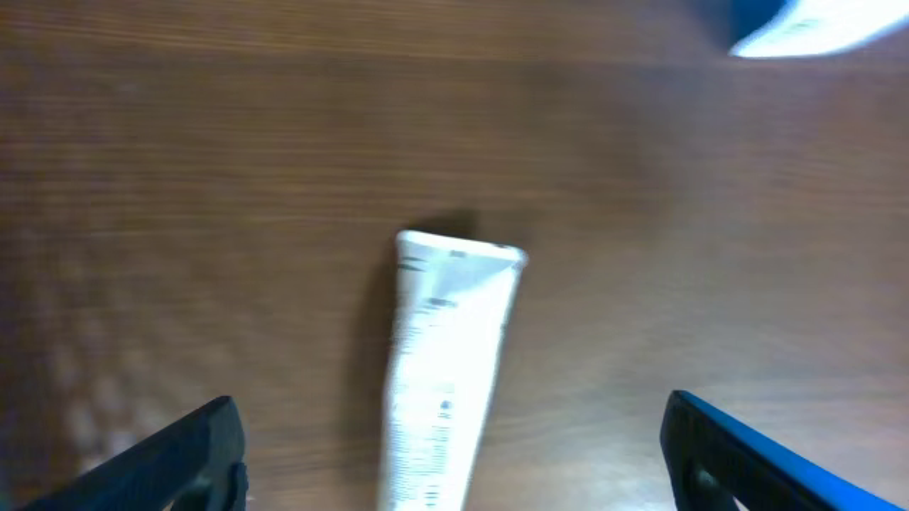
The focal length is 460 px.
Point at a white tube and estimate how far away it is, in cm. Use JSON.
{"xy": [459, 274], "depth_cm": 27.5}
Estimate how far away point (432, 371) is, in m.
0.28
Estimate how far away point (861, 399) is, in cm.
37.2
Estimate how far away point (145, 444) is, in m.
0.07
